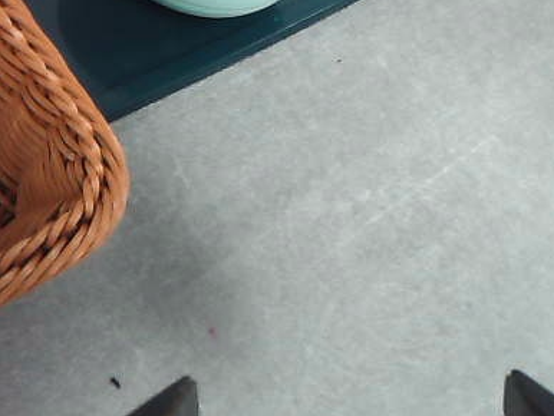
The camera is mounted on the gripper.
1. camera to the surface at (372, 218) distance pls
32.9 centimetres
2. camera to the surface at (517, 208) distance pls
35.7 centimetres
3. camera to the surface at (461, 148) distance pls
35.9 centimetres
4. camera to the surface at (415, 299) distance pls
32.1 centimetres
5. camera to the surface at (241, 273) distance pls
30.1 centimetres
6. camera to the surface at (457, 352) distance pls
31.8 centimetres
